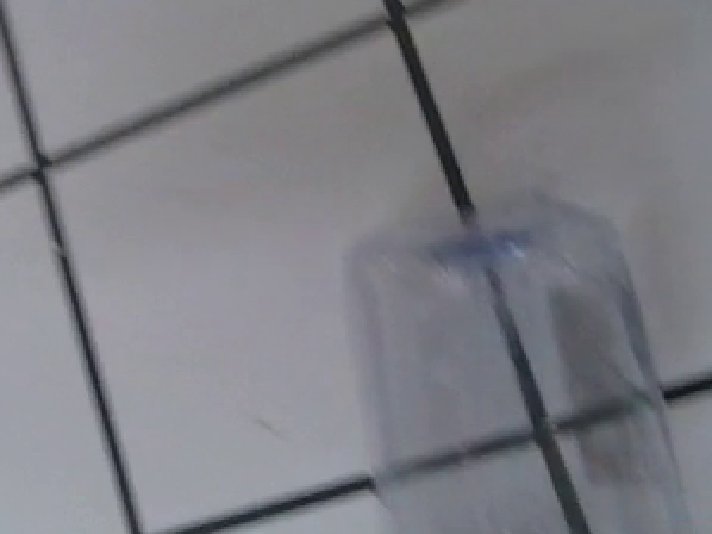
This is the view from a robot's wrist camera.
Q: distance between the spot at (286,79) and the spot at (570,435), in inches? They're about 4.1 in apart.
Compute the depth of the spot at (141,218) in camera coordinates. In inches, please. Close to 9.1 in.
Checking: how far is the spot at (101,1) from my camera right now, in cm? 24.0 cm, roughly.
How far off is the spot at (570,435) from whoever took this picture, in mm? Somewhere near 206 mm.
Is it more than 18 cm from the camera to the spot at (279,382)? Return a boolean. True
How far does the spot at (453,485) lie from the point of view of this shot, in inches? 8.3 in, roughly.
